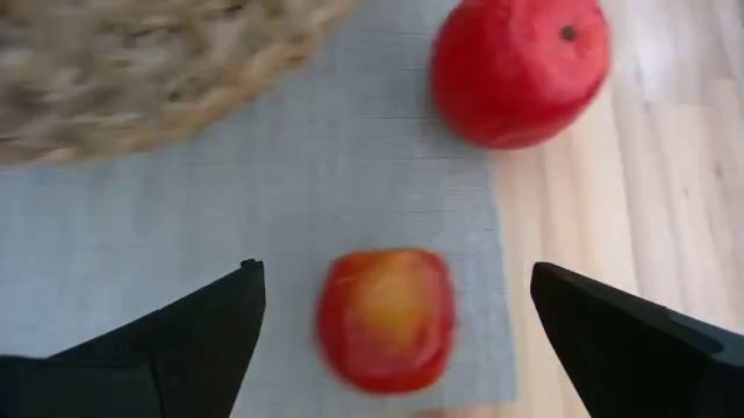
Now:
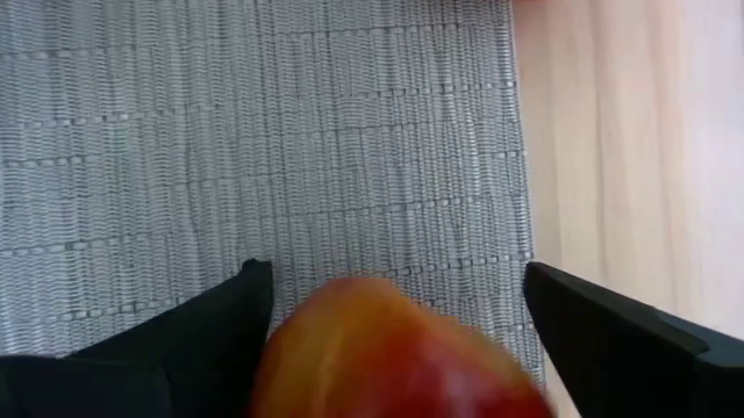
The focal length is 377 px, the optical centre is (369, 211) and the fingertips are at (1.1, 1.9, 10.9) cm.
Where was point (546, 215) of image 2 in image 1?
[515, 268]
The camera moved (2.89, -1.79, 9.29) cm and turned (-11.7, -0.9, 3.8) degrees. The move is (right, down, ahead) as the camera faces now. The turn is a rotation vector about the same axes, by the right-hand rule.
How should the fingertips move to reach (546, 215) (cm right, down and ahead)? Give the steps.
Same point in image 1: (515, 268)
Lens distortion: small
Without the rotation = (515, 268) rotated by (11.7, 0.9, -3.8) degrees = (522, 181)
Disparity in y = 181 - 215 = -34 px
Pixels from centre = 181 - 211 = -30 px
Depth = (focal length * move down - pixels from centre * move ahead) / disparity = (377 * (-1.79) - (-30) * 9.29) / (-34) = (-674.83 - (-278.7)) / (-34) = -396.13 / (-34) = 11.7 cm
Right of the camera = (x - centre x) * depth / focal length = (546 - 369) * 11.7 / 377 = 5.5 cm
Down from the camera = (y - centre y) * depth / focal length = (215 - 211) * 11.7 / 377 = 0.1 cm
Offset = (right, down, depth) - fingertips = (5.5, 0.1, 11.7) - (1.1, 1.9, 10.9) = (4.4, -1.8, 0.8) cm
Would closing now pinch that exact spot? maybe
